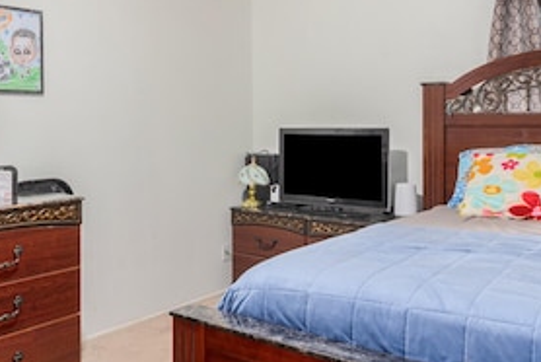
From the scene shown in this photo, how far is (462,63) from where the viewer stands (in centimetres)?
387

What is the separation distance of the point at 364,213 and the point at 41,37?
7.18 ft

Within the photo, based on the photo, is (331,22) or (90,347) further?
(331,22)

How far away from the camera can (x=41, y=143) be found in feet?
10.6

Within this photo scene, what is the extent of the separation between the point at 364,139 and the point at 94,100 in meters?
1.73

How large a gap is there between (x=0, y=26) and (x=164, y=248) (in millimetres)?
1798

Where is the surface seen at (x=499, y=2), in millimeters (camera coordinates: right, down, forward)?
(1314, -1042, 3575)

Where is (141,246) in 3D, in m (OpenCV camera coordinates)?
(-0.84, 0.41, 3.92)

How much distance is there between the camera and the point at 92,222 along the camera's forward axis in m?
3.57

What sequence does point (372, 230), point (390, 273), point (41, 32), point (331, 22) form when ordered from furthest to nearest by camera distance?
point (331, 22) → point (41, 32) → point (372, 230) → point (390, 273)

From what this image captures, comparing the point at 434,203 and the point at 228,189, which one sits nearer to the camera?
the point at 434,203

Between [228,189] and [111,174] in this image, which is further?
[228,189]

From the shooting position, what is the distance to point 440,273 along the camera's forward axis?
6.14 ft

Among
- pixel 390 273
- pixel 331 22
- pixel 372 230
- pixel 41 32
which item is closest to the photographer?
pixel 390 273

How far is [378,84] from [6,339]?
2806 millimetres

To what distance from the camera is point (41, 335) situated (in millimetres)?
2723

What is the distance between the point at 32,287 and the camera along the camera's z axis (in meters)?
2.66

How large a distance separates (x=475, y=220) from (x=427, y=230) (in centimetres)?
43

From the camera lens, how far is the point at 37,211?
8.74 ft

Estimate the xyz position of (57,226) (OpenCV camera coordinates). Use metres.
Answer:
(-0.98, 0.20, 2.75)

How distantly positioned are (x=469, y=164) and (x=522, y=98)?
0.55 m

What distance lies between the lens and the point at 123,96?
371cm

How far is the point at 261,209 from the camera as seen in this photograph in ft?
13.8
